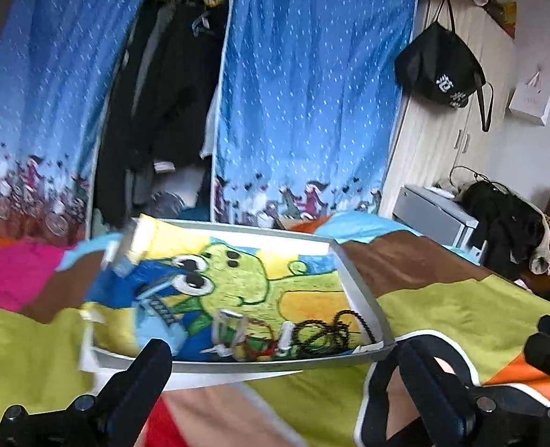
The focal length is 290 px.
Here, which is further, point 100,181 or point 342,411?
point 100,181

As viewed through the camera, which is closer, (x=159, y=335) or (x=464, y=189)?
(x=159, y=335)

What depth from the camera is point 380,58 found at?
879 mm

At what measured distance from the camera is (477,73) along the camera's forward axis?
695mm

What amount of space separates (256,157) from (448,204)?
2.410ft

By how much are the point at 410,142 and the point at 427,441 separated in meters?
1.125

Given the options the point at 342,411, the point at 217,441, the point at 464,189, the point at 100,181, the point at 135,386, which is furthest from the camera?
the point at 464,189

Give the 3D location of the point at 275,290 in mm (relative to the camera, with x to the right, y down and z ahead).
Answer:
(0, 95, 402)

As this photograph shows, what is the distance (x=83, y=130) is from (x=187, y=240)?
0.662 metres

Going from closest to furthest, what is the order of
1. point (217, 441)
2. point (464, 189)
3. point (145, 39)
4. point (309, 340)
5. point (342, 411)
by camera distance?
point (217, 441)
point (342, 411)
point (309, 340)
point (145, 39)
point (464, 189)

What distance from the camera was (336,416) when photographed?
0.857ft

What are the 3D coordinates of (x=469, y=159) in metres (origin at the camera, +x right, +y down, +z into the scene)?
(0.956, -0.349, 1.169)

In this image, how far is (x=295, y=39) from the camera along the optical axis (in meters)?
0.845

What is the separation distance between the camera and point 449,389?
6.7 cm

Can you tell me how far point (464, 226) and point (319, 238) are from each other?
0.618 meters

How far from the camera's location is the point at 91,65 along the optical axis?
0.678 meters

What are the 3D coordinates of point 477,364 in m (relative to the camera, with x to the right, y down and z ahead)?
(0.339, 0.222, 0.346)

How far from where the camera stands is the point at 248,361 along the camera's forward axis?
0.286 metres

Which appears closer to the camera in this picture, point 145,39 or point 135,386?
point 135,386

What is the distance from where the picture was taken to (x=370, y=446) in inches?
9.26

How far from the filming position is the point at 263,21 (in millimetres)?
786

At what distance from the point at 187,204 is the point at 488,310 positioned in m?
1.280

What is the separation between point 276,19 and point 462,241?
975mm
